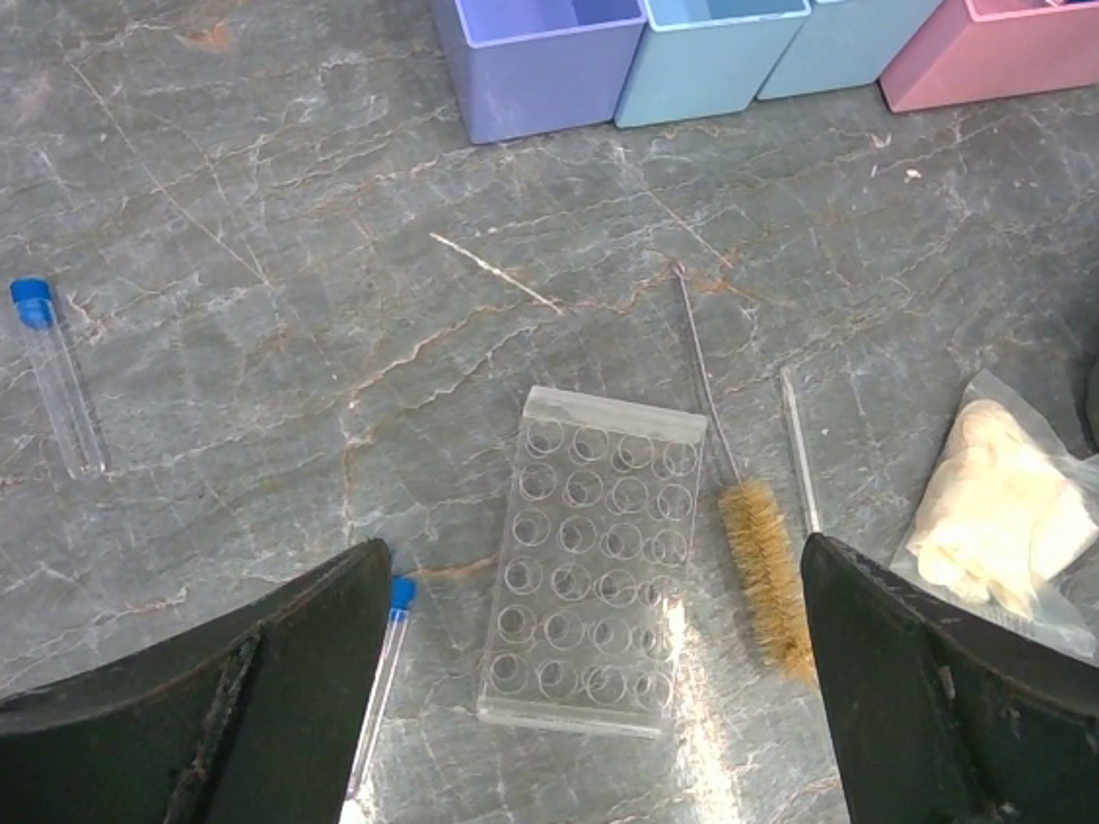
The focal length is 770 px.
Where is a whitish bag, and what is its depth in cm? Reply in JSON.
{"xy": [1010, 510], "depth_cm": 35.6}
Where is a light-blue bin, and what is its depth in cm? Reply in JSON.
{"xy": [854, 34], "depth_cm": 35.2}
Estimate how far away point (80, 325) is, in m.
0.311
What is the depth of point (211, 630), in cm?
9.8
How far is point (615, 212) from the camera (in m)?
0.367
